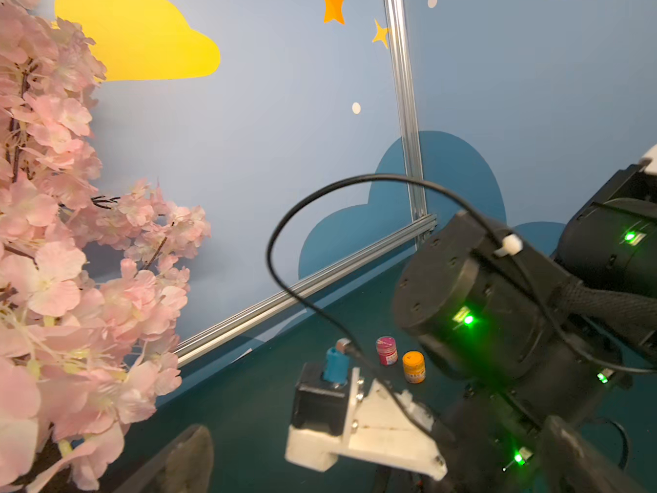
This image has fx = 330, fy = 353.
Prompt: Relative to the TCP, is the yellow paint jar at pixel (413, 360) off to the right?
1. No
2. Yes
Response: 2.

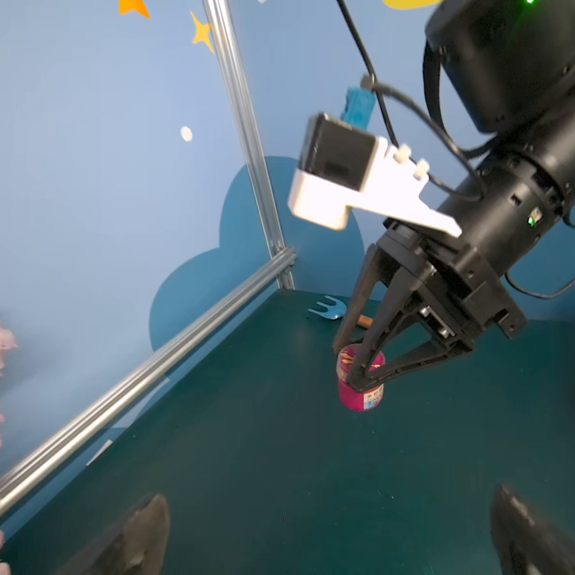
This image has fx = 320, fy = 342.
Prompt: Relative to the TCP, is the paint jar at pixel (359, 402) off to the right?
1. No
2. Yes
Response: 2.

